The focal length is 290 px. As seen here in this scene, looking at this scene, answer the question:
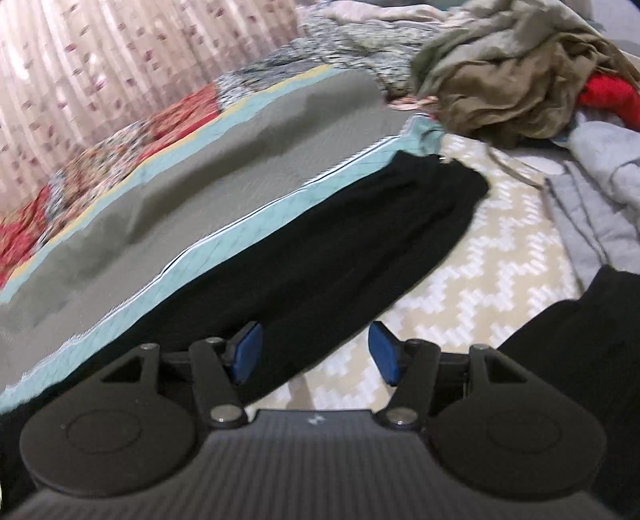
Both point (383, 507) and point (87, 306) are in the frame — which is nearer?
point (383, 507)

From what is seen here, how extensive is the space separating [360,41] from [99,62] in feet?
3.213

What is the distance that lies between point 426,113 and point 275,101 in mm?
260

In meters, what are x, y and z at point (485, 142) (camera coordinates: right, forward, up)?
(0.199, 0.285, 0.132)

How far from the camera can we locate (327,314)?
224mm

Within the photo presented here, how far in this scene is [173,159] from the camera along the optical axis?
1.582 ft

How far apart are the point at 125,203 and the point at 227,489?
553mm

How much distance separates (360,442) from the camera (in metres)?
0.048

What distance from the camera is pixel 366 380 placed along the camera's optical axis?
0.177m

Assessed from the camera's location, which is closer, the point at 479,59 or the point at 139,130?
the point at 479,59

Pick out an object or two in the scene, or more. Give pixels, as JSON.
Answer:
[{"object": "black pants", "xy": [359, 243]}]

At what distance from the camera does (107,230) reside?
457mm

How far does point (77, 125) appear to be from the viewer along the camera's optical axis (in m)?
0.819

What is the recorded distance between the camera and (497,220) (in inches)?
8.75

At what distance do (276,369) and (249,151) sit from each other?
1.237 feet

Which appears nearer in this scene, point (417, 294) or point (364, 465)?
point (364, 465)

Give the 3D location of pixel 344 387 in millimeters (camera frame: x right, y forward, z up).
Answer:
(20, 180, -84)

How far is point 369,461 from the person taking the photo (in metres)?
0.043
